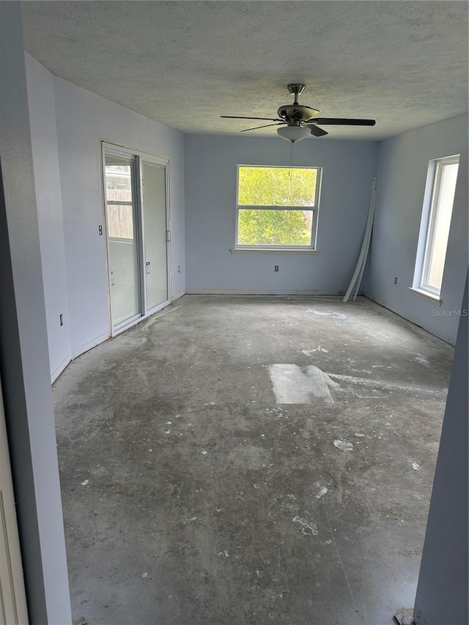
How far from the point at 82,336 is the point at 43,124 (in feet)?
6.27

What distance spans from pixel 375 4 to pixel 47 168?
255 cm

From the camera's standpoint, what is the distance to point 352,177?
252 inches

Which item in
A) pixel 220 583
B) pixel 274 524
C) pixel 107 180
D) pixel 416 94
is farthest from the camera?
pixel 107 180

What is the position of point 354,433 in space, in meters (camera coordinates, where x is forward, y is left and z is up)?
(2.69, -0.81, -0.81)

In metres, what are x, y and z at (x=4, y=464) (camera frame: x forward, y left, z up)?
(0.99, 0.57, -0.38)

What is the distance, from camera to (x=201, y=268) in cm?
671

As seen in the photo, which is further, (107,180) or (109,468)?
(107,180)

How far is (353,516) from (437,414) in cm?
138

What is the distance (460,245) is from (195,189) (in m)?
3.90

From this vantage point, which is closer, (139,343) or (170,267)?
(139,343)

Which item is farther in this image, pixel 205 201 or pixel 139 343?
pixel 205 201

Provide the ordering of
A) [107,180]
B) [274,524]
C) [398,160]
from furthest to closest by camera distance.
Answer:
1. [398,160]
2. [107,180]
3. [274,524]

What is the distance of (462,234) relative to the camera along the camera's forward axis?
4.26m

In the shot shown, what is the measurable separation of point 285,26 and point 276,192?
4263mm

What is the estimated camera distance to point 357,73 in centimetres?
300

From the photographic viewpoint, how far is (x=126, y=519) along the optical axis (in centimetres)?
192

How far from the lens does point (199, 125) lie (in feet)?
17.4

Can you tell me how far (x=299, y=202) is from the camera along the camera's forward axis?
6488 millimetres

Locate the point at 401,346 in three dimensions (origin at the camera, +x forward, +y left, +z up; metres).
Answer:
(4.40, -1.85, -0.38)

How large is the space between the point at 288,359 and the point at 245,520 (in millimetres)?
2174

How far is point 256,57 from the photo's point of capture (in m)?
2.68

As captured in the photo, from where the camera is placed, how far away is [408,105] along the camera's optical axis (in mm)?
3979
